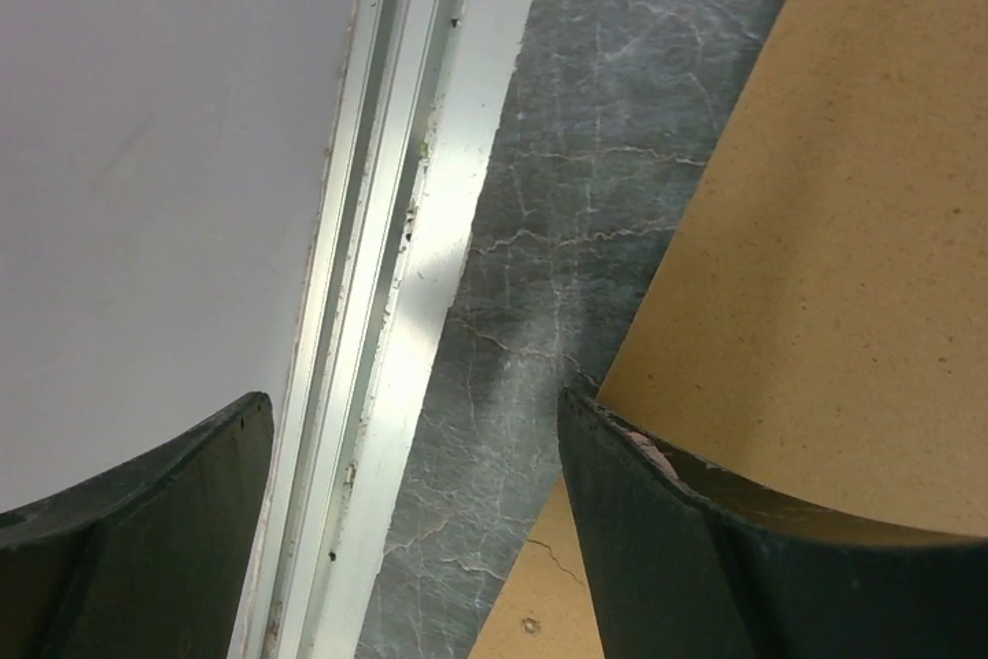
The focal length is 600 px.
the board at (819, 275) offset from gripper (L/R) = Right by 81 millimeters.
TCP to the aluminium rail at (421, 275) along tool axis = 46 millimeters.
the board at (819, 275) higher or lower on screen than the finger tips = Higher.
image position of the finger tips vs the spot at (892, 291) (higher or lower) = Lower.
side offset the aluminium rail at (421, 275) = Right by 2 millimeters.
